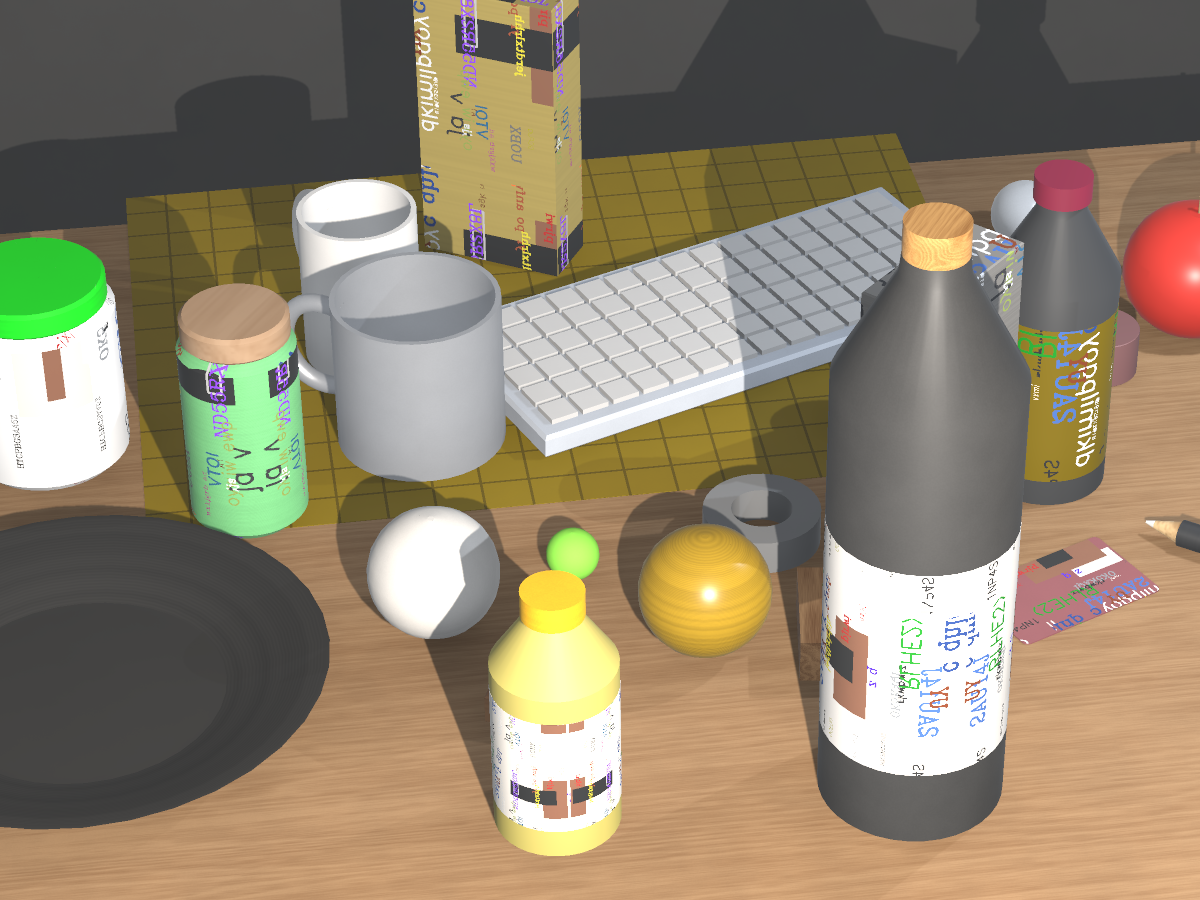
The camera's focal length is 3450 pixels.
the jar located at (242, 410) width = 0.2 feet
the jar located at (242, 410) len = 0.4 feet
the ball located at (705, 590)_width = 0.2 feet
camera depth of the bottle located at (1066, 334) = 5.8 feet
